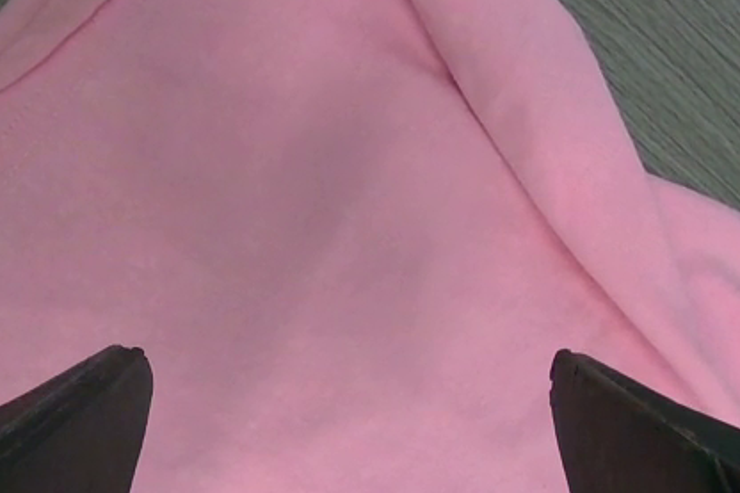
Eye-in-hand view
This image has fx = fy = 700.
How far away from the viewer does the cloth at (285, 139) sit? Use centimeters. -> 20.6
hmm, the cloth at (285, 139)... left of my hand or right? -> left
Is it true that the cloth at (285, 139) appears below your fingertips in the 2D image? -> no
